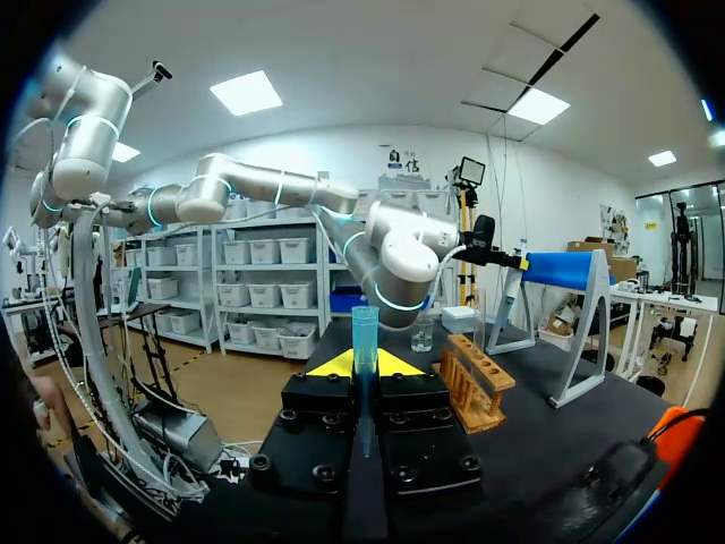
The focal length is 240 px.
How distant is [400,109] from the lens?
2.230 m

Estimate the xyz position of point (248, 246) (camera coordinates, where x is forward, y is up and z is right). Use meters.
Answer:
(2.182, 0.185, -1.188)

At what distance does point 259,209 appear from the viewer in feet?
6.833

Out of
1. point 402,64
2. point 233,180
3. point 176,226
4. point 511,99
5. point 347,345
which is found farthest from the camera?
point 176,226

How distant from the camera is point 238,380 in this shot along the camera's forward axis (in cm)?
164.2

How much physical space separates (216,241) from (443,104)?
293.2 cm

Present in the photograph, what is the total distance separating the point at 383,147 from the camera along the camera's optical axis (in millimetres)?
2574

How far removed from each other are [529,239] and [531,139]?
1453 millimetres

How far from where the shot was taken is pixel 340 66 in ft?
4.948

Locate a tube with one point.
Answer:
(365, 329)

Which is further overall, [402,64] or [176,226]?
[176,226]

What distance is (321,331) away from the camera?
2.110m

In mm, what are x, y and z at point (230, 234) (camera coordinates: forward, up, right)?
(2525, 372, -1646)

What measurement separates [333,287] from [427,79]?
2.304m

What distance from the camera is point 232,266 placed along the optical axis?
2.079 meters

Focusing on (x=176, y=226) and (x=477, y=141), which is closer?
(x=176, y=226)

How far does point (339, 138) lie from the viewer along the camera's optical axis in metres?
2.577

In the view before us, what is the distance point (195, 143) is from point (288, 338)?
2.910m
